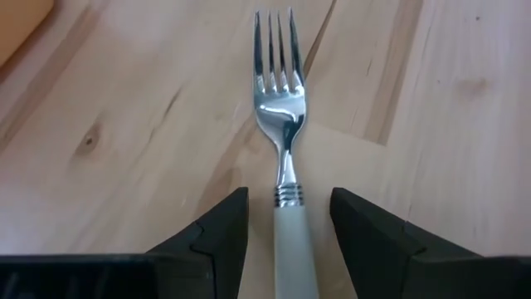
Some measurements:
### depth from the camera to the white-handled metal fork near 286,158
Around 9.9 centimeters.

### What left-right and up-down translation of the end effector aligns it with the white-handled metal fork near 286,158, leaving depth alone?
Correction is 0.3 centimeters left and 1.9 centimeters up.

